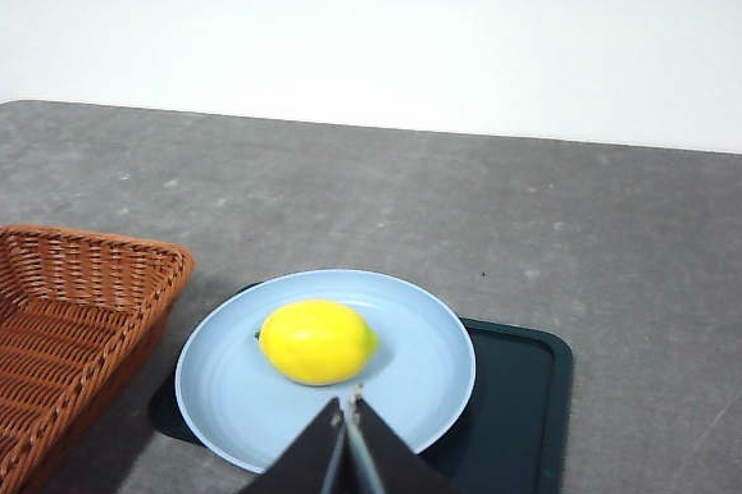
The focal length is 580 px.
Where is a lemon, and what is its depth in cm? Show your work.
Position in the image: (317, 343)
Opposite edges: (282, 306), (353, 376)
Size in pixels = √((353 − 282)² + (376 − 306)²) = 100 px
Actual size ≈ 6.5 cm
Depth = focal length × actual size / size in pixels = 580 × 6.5 / 100 = 37.7 cm
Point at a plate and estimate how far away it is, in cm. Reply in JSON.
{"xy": [426, 367], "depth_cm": 39.7}
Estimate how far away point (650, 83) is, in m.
0.622
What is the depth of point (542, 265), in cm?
50.1
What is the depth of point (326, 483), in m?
0.093
